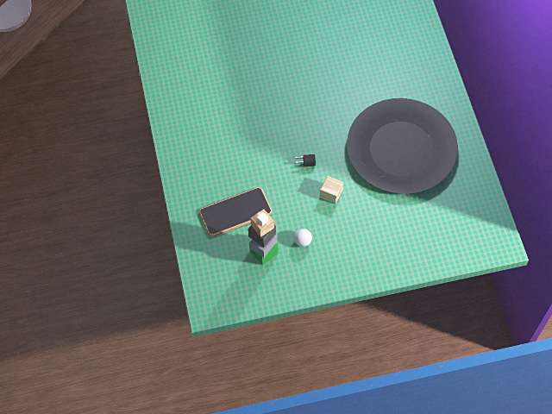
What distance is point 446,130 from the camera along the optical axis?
97.20 inches

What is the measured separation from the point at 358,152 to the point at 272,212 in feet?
0.824

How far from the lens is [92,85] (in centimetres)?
342.8

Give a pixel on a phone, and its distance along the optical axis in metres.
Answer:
(234, 211), 2.389 metres

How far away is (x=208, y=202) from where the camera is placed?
7.908ft

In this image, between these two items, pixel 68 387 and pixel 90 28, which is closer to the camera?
pixel 68 387

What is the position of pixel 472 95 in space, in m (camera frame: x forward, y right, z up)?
(2.917, 0.545, 0.310)

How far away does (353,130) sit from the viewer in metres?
2.469

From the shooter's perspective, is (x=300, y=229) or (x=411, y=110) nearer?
(x=300, y=229)

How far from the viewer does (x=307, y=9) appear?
2.656 m

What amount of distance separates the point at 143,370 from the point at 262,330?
358 millimetres

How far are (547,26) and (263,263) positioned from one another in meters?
0.805

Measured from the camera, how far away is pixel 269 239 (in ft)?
7.429

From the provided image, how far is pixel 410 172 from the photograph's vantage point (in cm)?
243.5

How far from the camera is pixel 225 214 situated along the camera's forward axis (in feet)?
7.830

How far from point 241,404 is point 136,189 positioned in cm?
76.2

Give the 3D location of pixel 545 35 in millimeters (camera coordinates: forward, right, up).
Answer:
(2293, 589, 374)
